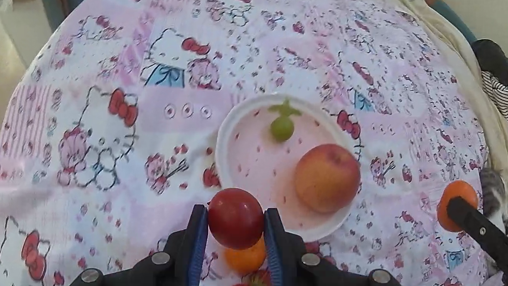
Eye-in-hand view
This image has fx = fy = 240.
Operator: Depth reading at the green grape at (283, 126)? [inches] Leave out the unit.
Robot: 12.0
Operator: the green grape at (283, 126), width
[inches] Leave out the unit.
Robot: 1.3
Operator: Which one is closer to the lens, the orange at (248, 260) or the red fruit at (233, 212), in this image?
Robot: red fruit
